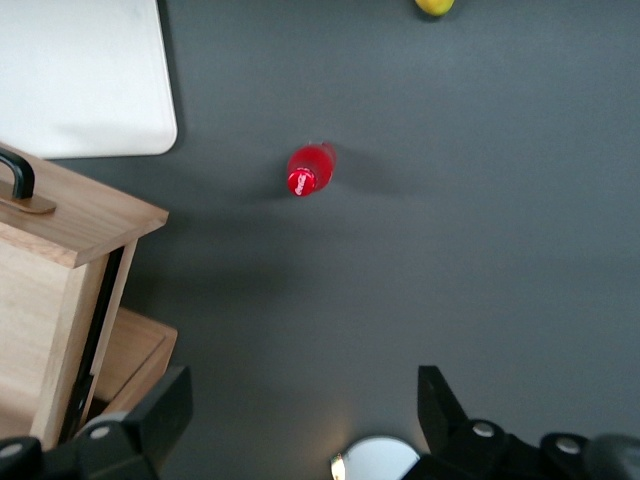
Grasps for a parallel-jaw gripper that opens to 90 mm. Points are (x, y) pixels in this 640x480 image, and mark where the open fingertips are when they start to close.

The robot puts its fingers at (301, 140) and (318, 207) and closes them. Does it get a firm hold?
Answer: Yes

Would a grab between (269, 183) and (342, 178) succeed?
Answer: Yes

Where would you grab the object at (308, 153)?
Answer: [[277, 185], [333, 163]]

